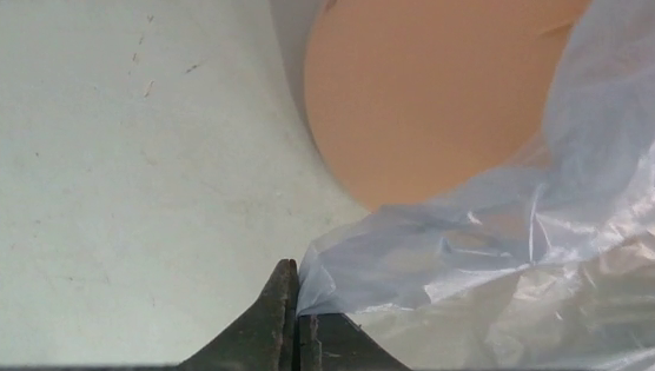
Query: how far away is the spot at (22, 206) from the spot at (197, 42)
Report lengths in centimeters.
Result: 14.3
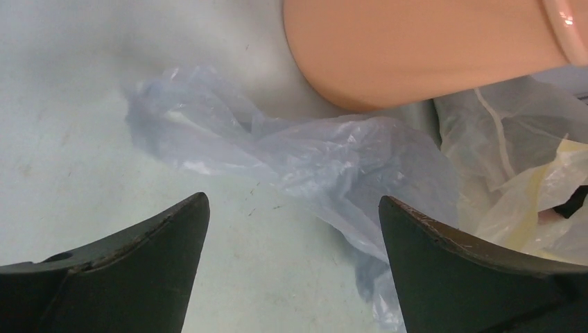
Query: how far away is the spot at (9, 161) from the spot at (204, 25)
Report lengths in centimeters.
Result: 19.1
